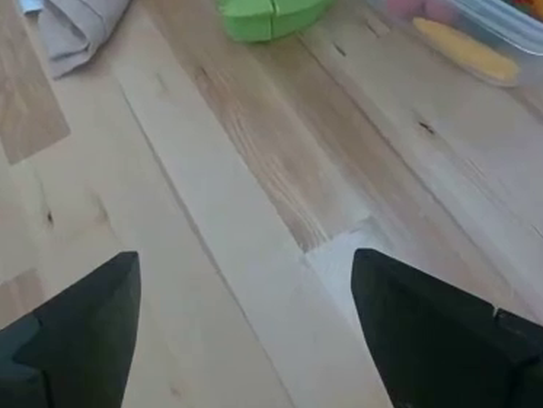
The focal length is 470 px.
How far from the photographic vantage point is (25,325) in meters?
0.066

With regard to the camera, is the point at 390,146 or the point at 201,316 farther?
the point at 390,146

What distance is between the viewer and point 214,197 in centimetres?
27.9

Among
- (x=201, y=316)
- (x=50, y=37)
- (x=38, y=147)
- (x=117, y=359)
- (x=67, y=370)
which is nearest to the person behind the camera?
(x=67, y=370)

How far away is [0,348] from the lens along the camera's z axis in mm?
59

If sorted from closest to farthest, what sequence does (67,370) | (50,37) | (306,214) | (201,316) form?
1. (67,370)
2. (201,316)
3. (306,214)
4. (50,37)

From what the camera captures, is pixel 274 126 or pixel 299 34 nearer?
pixel 274 126

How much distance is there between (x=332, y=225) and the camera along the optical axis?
0.889ft

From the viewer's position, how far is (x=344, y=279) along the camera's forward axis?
259 mm

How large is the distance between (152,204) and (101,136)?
6.3cm

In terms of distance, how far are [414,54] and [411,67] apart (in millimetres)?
11

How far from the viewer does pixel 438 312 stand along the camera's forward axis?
0.079 metres

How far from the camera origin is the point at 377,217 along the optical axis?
0.272m

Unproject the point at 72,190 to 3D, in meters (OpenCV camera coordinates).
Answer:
(-0.125, -0.008, 0.283)

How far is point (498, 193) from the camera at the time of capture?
27.6 cm

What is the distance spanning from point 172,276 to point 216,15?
191 millimetres

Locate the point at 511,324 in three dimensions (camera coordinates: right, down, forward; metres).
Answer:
(0.035, 0.017, 0.075)

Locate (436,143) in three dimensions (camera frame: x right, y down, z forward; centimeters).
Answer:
(9.4, -3.5, 28.8)

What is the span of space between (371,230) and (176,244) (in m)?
0.109

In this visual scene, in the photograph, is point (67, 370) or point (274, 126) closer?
point (67, 370)

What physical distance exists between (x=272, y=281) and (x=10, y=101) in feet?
0.734

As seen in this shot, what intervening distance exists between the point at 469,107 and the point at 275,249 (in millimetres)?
144

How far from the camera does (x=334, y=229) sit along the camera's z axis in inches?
10.62
